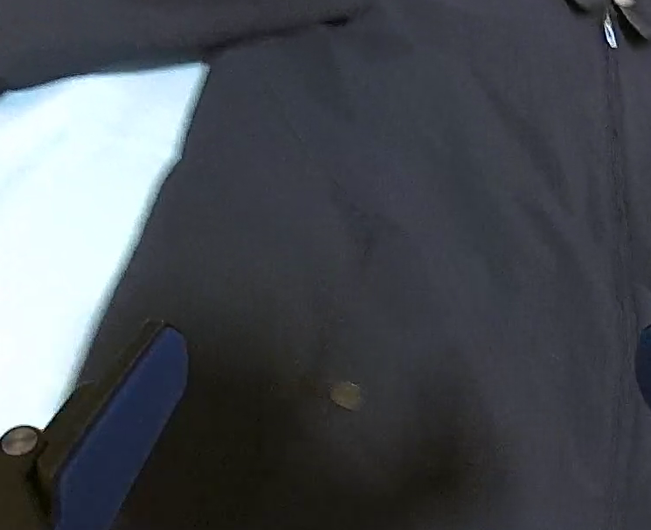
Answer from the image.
[request] how far the spot at column 538, row 412 from the spot at column 172, row 16
Measure in inches. No need to be exact. Number only.
[reply] 11
[request] In this picture, how far from the camera is the spot at column 648, row 227, in inches? No need to be exact. Number only.
[reply] 12
[request] checking depth order, the spot at column 249, row 528 or the spot at column 58, row 455 nearer the camera?
[reply] spot at column 58, row 455
